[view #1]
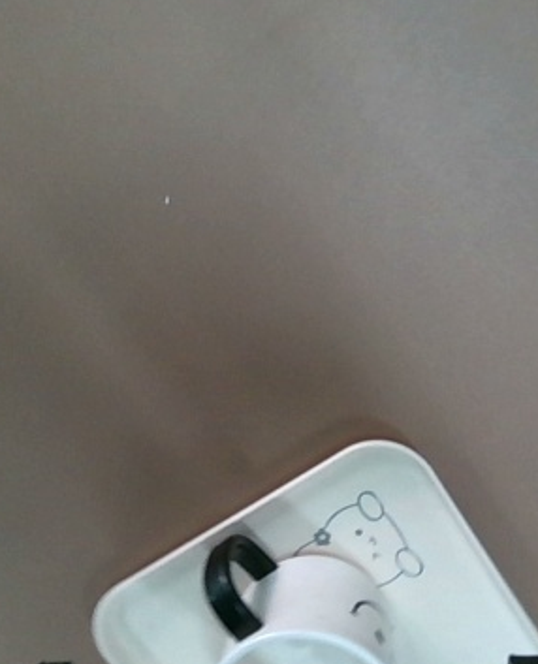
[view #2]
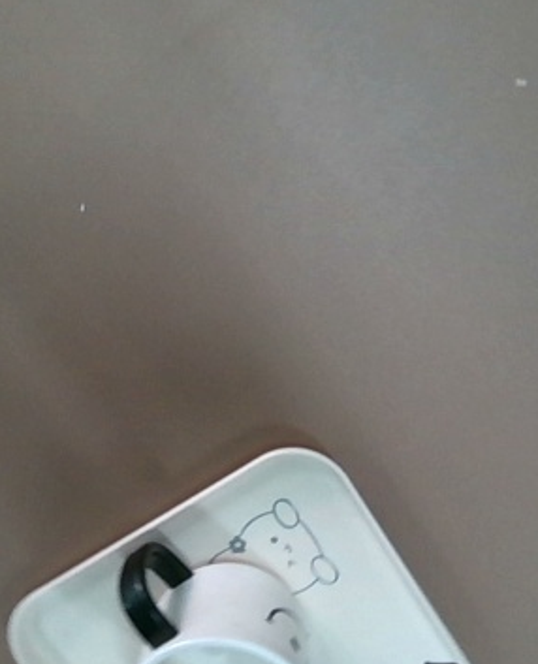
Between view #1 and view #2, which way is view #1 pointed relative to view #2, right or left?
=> left
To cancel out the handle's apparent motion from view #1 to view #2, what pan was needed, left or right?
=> left
